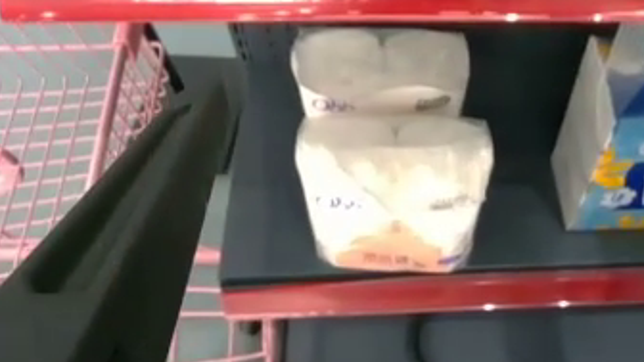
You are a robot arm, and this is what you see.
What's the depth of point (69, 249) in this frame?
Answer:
Roughly 9.2 centimeters.
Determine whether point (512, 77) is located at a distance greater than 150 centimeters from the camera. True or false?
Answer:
False.
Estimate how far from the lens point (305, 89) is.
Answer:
Roughly 59.6 centimeters.
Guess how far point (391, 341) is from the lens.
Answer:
Roughly 106.5 centimeters.
